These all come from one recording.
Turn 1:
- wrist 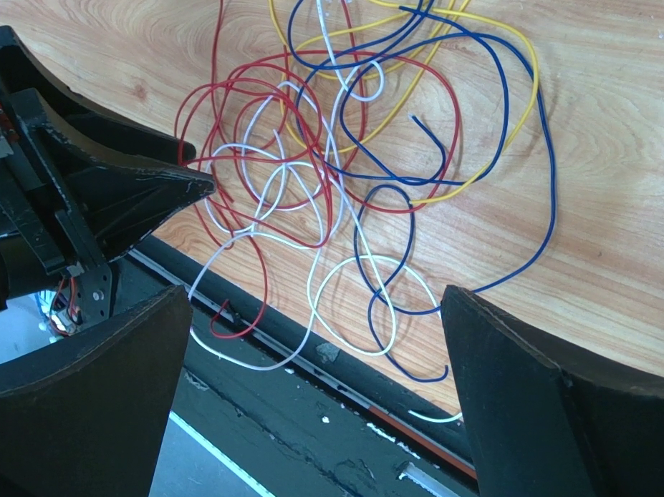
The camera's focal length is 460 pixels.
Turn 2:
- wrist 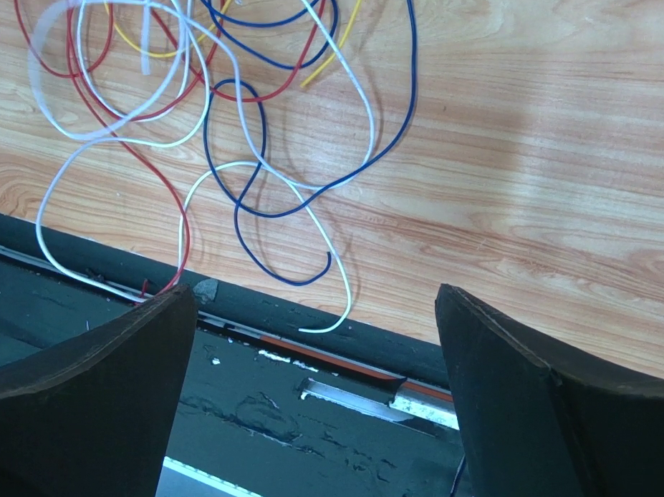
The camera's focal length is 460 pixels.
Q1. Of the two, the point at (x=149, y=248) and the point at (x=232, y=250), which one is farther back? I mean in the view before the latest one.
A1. The point at (x=149, y=248) is farther.

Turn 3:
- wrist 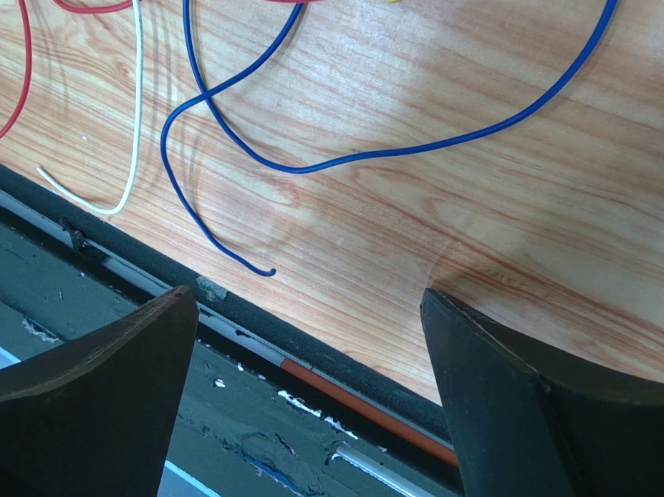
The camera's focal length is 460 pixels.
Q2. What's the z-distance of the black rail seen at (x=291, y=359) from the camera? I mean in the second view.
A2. That's 0.292 m.

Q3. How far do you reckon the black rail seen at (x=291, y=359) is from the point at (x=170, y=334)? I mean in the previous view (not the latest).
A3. Around 0.175 m, point to point.

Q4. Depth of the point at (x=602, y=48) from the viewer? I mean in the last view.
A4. 0.102 m or so.

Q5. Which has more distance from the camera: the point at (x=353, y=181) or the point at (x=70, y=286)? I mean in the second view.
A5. The point at (x=70, y=286) is more distant.

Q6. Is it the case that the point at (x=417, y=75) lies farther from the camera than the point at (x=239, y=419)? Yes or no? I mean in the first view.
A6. no

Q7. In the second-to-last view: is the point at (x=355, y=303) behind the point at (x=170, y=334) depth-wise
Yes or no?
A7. yes

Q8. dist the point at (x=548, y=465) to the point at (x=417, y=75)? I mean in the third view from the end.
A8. About 0.216 m apart.

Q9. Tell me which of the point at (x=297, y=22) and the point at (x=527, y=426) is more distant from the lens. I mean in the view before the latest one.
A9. It's the point at (x=297, y=22).

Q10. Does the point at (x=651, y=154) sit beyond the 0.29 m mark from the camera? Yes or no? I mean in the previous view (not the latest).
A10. no

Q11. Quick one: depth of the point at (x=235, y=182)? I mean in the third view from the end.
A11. 0.339 m.

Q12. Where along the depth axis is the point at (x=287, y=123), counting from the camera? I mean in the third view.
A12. Its depth is about 0.143 m.

